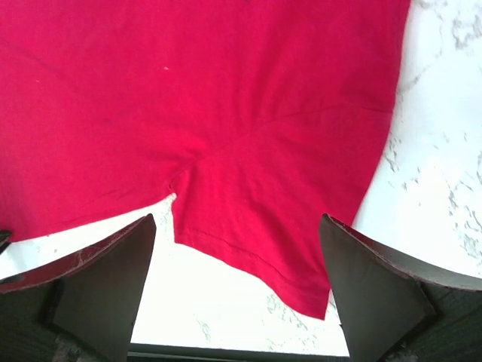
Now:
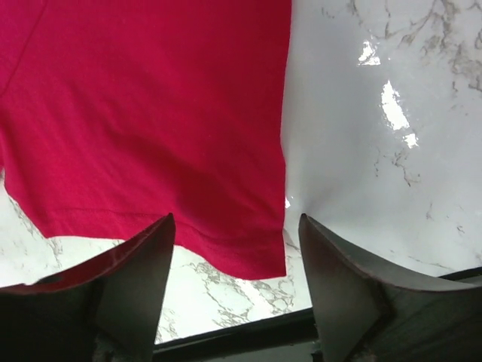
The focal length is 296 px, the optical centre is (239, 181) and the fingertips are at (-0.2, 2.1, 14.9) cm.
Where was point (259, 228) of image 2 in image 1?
[317, 284]
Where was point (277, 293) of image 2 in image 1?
[310, 336]
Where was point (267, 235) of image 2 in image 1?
[320, 290]
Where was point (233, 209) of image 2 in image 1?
[305, 266]
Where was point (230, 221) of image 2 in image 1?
[301, 273]
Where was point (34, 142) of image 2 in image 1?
[200, 187]
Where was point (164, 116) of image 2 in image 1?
[285, 201]
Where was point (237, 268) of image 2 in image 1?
[295, 304]
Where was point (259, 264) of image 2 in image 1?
[310, 306]
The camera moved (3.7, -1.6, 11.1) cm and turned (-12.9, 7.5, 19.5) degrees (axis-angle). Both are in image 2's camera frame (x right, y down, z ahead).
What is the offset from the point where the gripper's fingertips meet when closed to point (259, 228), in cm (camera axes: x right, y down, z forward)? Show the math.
In image 1: (317, 284)
Lens distortion: small
With the camera's turn undone = (317, 284) rotated by (12.9, -7.5, -19.5) degrees = (292, 190)
Shift in y = 190 - 228 = -38 px
Pixels from centre = 190 - 181 = 9 px
Depth = (focal length * move down - pixels from centre * move ahead) / shift = (296 * (-1.6) - 9 * 11.1) / (-38) = (-473.6 - 99.9) / (-38) = -573.5 / (-38) = 15.1 cm
Right of the camera = (x - centre x) * depth / focal length = (259 - 239) * 15.1 / 296 = 1.0 cm
Down from the camera = (y - centre y) * depth / focal length = (228 - 181) * 15.1 / 296 = 2.4 cm
Offset = (right, down, depth) - fingertips = (1.0, 2.4, 15.1) - (-0.2, 2.1, 14.9) = (1.2, 0.3, 0.2) cm
Would the fingertips close on that exact spot? yes
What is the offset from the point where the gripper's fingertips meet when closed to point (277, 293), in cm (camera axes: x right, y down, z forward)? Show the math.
In image 1: (310, 336)
Lens distortion: small
With the camera's turn undone = (310, 336) rotated by (12.9, -7.5, -19.5) degrees = (299, 235)
Shift in y = 235 - 293 = -58 px
Pixels from centre = 235 - 181 = 54 px
Depth = (focal length * move down - pixels from centre * move ahead) / shift = (296 * (-1.6) - 54 * 11.1) / (-58) = (-473.6 - 599.4) / (-58) = -1073 / (-58) = 18.5 cm
Right of the camera = (x - centre x) * depth / focal length = (277 - 239) * 18.5 / 296 = 2.4 cm
Down from the camera = (y - centre y) * depth / focal length = (293 - 181) * 18.5 / 296 = 7.0 cm
Offset = (right, down, depth) - fingertips = (2.4, 7.0, 18.5) - (-0.2, 2.1, 14.9) = (2.6, 4.9, 3.6) cm
Would the fingertips close on that exact spot? no
